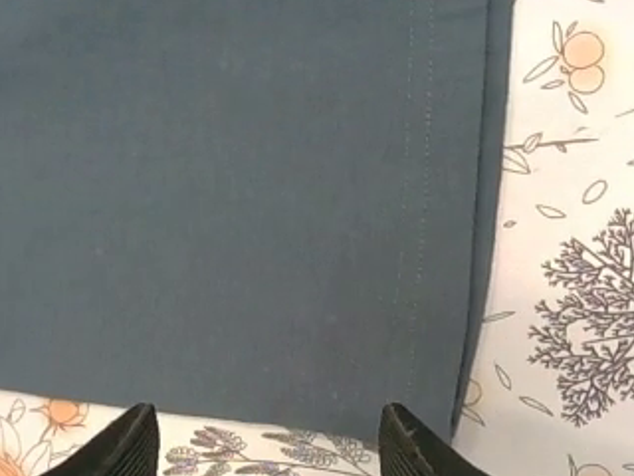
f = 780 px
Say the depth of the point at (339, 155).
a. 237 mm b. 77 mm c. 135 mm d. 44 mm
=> a
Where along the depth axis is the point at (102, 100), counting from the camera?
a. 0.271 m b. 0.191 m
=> a
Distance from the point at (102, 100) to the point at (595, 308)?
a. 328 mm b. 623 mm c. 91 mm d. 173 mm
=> d
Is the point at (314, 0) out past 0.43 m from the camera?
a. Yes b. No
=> b
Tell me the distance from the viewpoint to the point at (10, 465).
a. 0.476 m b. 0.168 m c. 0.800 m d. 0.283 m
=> d
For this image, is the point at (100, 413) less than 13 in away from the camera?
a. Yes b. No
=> a
